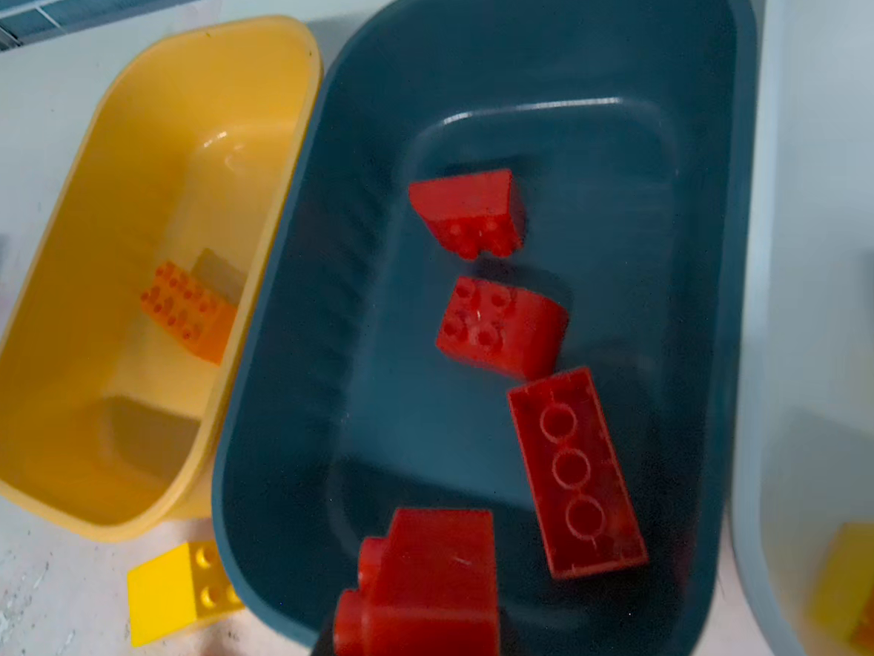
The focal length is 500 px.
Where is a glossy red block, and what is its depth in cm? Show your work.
Pixel: (570, 458)
Edge pixels: (530, 487), (618, 464)
Size in the image = sqrt((618 - 530)^2 + (487 - 464)^2) = 91 px
True size ≈ 3.2 cm
Distance from the camera = focal length * true size / size in the image = 500 * 3.2 / 91 = 17.6 cm
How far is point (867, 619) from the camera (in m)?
0.124
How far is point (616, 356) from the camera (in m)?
0.205
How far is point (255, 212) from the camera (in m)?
0.315
